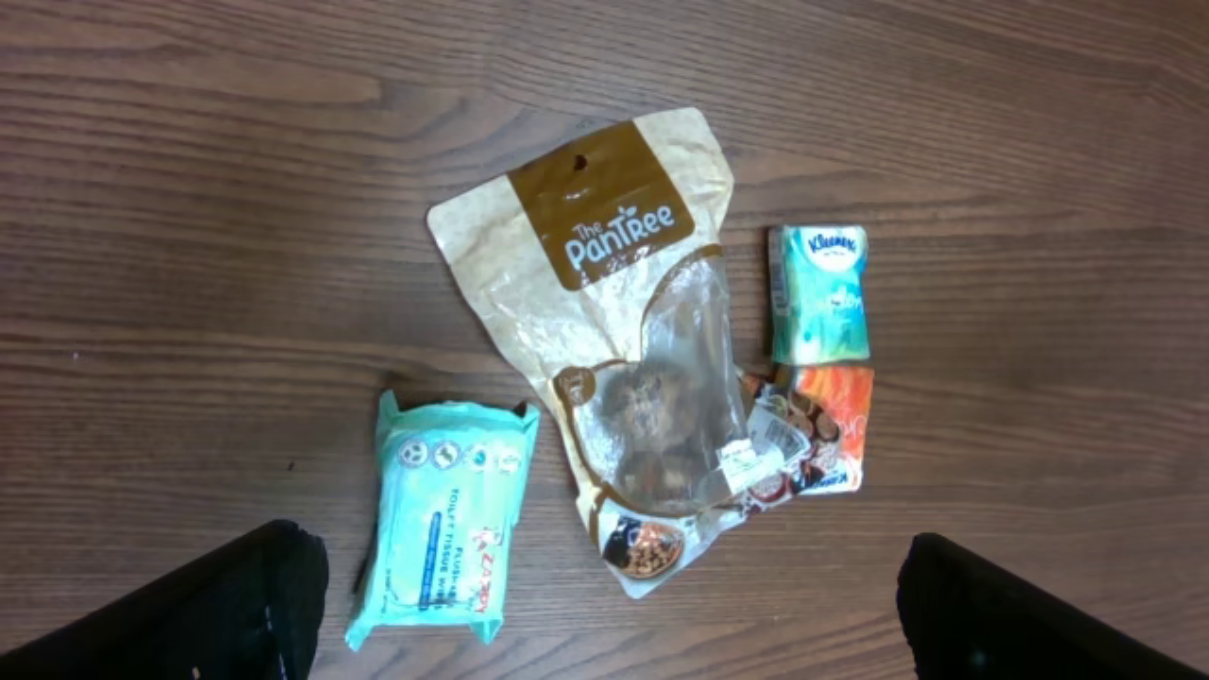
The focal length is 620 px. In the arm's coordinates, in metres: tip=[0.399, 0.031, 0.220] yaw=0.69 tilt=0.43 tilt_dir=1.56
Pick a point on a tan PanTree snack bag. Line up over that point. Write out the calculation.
Tan PanTree snack bag: pixel (577, 242)
Spot straight below the gripper: (477, 349)
Offset right in the picture ~ 0.044 m
Offset up in the picture ~ 0.053 m
Picture right, in the arm's axes = (cos(yaw), sin(yaw)) = (cos(0.69), sin(0.69)) = (0.771, 0.637)
Picture up, in the arm's axes = (-sin(yaw), cos(yaw)) = (-0.637, 0.771)
Move = offset right * picture right + offset up * picture up = 0.044 * (0.771, 0.637) + 0.053 * (-0.637, 0.771) = (0.000, 0.069) m
New position = tip + move = (0.399, 0.031) + (0.000, 0.069) = (0.399, 0.100) m
Distance to move = sqrt(0.000**2 + 0.069**2) = 0.069 m
Lined up before the move (within 0.02 m)? 0.069 >= 0.02, so no
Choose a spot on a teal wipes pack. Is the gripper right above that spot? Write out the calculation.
Teal wipes pack: pixel (456, 446)
Spot straight below the gripper: (477, 349)
Offset right in the picture ~ -0.012 m
Offset up in the picture ~ -0.043 m
Picture right, in the arm's axes = (cos(yaw), sin(yaw)) = (cos(0.69), sin(0.69)) = (0.771, 0.637)
Picture up, in the arm's axes = (-sin(yaw), cos(yaw)) = (-0.637, 0.771)
Move = offset right * picture right + offset up * picture up = -0.012 * (0.771, 0.637) + (-0.043) * (-0.637, 0.771) = (0.018, -0.041) m
New position = tip + move = (0.399, 0.031) + (0.018, -0.041) = (0.417, -0.010) m
Distance to move = sqrt(0.018**2 + (-0.041)**2) = 0.045 m
Lined up (within 0.02 m)? 0.045 >= 0.02, so no
